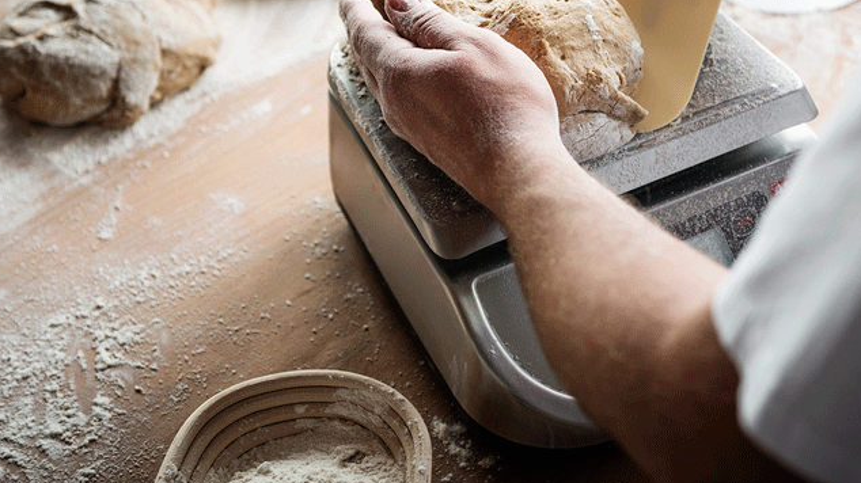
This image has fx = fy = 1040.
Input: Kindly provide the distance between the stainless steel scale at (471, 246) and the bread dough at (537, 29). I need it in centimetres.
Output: 11.7
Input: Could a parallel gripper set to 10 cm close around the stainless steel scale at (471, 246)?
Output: no
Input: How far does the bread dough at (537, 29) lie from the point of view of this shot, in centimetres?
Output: 54.0
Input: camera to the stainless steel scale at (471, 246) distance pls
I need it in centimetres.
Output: 51.6
